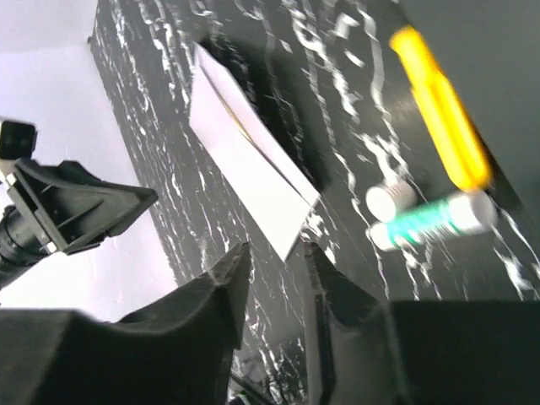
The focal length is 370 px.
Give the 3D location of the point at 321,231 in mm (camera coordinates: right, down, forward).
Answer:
(44, 25, 308)

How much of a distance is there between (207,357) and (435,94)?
15.5cm

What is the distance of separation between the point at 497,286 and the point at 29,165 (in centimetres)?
39.9

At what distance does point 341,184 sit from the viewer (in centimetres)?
26.9

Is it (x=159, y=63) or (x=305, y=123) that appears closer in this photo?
(x=305, y=123)

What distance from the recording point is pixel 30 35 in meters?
0.760

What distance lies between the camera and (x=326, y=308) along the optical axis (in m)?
0.078

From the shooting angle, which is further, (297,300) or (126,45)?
(126,45)

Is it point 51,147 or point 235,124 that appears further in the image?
point 51,147

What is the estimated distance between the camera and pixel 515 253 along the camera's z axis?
6.86 inches

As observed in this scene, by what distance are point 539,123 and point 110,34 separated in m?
0.701

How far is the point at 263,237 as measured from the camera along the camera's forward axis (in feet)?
1.317

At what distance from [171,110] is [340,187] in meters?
0.331

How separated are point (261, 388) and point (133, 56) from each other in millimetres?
560

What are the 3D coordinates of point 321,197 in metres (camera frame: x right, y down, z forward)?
(0.042, -0.004, 0.294)

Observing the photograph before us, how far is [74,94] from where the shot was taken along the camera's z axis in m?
0.835

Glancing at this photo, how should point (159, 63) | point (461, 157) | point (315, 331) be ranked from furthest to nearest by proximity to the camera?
point (159, 63)
point (461, 157)
point (315, 331)

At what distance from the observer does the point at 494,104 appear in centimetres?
13.9

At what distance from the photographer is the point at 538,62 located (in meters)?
0.122

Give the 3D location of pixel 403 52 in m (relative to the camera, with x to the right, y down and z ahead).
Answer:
(0.065, -0.073, 0.174)

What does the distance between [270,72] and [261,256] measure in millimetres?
208

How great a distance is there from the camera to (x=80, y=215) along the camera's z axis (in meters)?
0.363

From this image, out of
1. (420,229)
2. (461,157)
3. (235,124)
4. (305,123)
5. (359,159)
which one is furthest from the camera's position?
(235,124)
